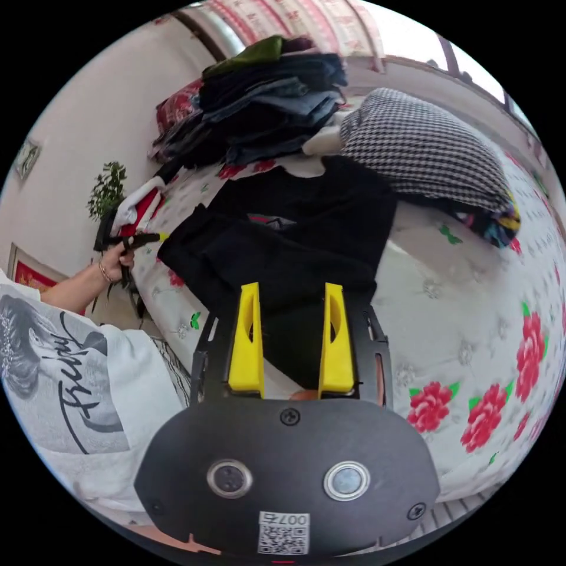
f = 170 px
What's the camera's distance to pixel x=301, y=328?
0.221 meters
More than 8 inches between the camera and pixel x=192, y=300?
yep
